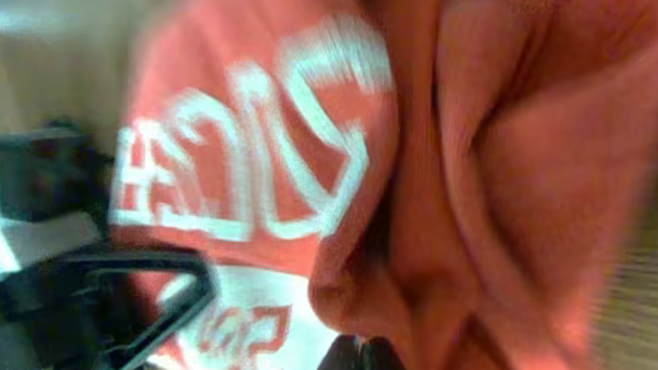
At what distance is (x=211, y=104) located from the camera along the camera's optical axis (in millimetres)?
183

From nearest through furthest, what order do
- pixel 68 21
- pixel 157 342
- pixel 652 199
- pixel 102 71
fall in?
pixel 652 199, pixel 157 342, pixel 102 71, pixel 68 21

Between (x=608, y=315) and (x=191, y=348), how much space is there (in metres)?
0.183

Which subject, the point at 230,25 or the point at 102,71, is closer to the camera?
the point at 230,25

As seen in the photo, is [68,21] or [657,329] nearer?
[657,329]

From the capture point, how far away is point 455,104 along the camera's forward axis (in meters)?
0.117

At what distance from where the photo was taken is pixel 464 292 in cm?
12.8

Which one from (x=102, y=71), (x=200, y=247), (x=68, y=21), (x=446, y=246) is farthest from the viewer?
(x=68, y=21)

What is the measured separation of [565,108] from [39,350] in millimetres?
248

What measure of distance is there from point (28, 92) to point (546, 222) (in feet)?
2.673

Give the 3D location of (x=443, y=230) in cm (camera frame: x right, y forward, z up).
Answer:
(3.1, 12.8, -1.2)

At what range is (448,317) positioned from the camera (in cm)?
13.0

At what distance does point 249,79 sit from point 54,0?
16.39 inches

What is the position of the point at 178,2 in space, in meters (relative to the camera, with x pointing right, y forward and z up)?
(-0.079, 0.260, 0.097)

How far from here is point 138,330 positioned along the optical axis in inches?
9.68

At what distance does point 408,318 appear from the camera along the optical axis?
0.135m

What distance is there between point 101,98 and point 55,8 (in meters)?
0.129

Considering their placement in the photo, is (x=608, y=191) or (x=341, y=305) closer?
(x=608, y=191)

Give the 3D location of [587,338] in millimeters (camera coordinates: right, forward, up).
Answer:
(65, 116, -39)

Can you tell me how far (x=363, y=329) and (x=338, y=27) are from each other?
8.5cm

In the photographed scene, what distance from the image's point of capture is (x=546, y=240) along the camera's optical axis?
4.50 inches

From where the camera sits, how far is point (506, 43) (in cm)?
11.0

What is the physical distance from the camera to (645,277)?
0.104m
